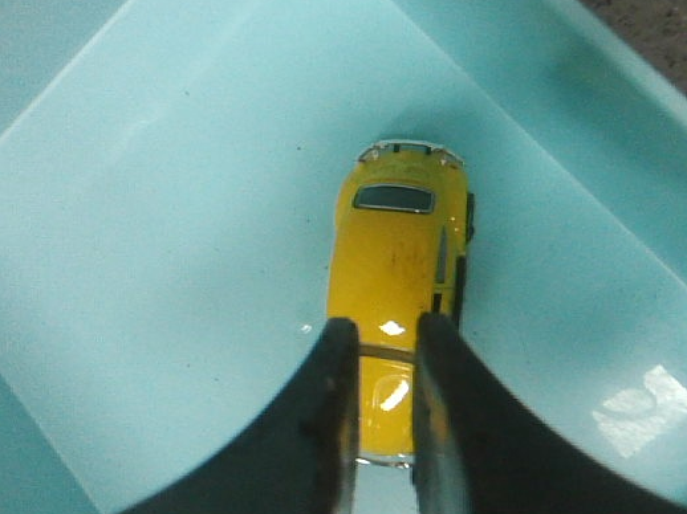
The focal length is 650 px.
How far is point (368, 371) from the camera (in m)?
0.192
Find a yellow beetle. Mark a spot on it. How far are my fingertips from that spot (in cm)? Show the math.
Where the fingertips would meet: pixel (379, 394), depth ≈ 11.6 cm
Yellow beetle: pixel (401, 282), depth ≈ 19.5 cm
Ahead = object depth − fingertip depth = 19.5 − 11.6 = 7.9 cm
Right of the fingertips ≈ 0.6 cm
Down from the fingertips ≈ -1.1 cm
Straight-line distance = √(ahead² + right² + down²) = √(7.9² + 0.6² + (-1.1)²) = 8.0 cm
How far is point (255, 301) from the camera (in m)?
0.249
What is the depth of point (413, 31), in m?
0.245
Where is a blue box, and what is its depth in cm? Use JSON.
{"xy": [127, 223], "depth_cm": 26.2}
